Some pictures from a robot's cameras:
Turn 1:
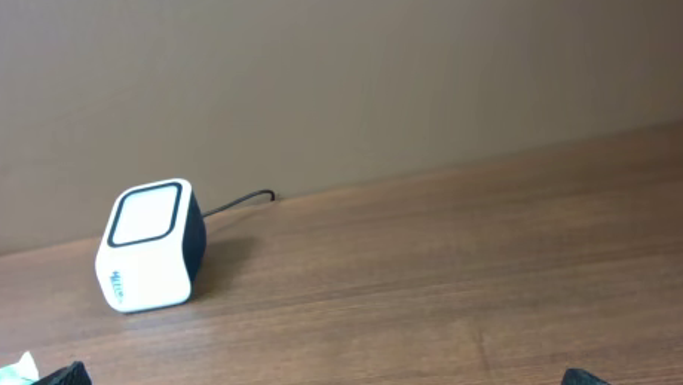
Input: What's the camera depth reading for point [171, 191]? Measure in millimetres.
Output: 504
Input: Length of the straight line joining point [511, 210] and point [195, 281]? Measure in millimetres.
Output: 332
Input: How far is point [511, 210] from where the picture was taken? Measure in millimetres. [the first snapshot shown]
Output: 492
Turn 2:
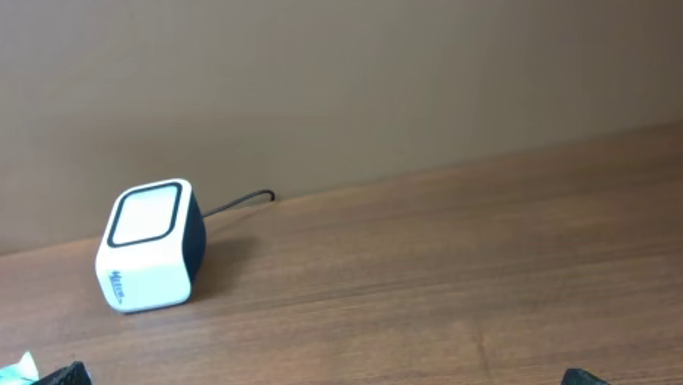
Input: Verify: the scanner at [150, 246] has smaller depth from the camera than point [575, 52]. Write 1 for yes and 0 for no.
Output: 1
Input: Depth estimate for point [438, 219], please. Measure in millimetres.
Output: 507
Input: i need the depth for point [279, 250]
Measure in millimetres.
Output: 516
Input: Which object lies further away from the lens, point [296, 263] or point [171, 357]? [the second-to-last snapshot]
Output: point [296, 263]
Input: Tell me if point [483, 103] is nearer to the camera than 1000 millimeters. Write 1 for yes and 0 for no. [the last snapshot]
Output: 1
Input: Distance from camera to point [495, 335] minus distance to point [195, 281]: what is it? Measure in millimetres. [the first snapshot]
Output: -148
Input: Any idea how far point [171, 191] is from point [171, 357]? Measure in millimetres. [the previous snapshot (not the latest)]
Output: 184
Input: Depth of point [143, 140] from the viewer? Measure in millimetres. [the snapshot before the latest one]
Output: 602
